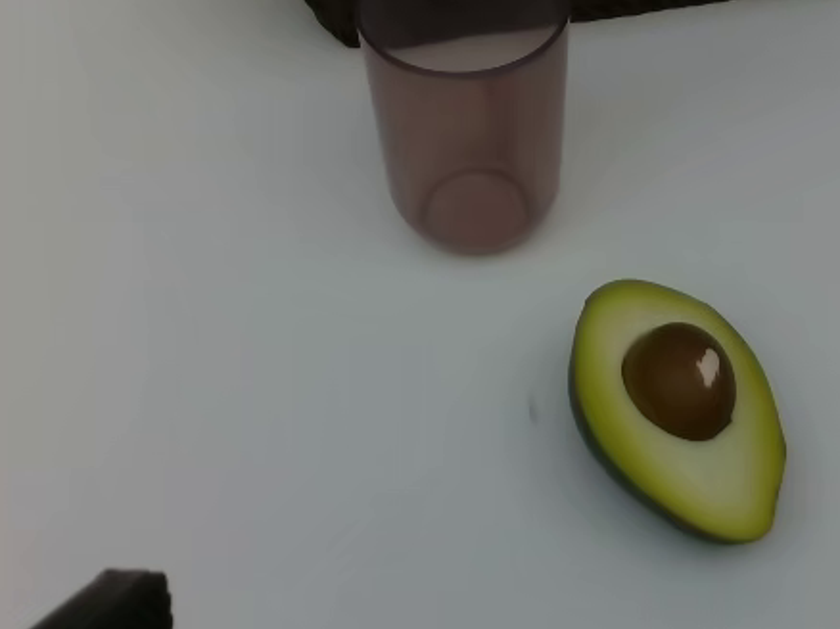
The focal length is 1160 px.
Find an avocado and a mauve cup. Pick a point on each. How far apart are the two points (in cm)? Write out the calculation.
Avocado: pixel (672, 392), depth ≈ 36.0 cm
Mauve cup: pixel (466, 12), depth ≈ 39.2 cm
Difference across the image ≈ 14.1 cm
Depth difference = 39.2 - 36.0 = 3.2 cm
Distance = √(difference across the image² + depth difference²) = √(14.1² + 3.2²) = 14.5 cm
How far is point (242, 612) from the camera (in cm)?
36.5
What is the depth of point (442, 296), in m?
0.437
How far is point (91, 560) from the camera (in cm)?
37.5
